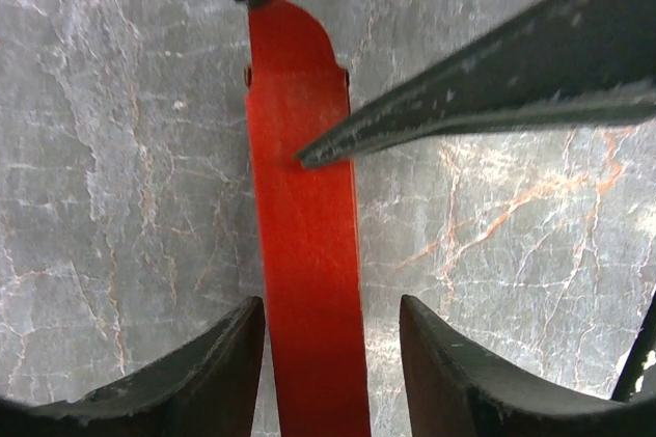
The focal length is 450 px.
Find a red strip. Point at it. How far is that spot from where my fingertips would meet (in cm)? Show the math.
Where the fingertips would meet: at (330, 306), depth ≈ 14.9 cm
Red strip: at (297, 99), depth ≈ 10.5 cm
Forward = object depth - fingertip depth = 10.5 - 14.9 = -4.4 cm
Right of the fingertips ≈ -0.7 cm
Down from the fingertips ≈ -5.4 cm
Distance = √(forward² + right² + down²) = √((-4.4)² + (-0.7)² + (-5.4)²) = 7.0 cm
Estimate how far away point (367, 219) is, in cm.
19.3
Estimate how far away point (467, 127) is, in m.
0.075
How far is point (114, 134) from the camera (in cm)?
18.3
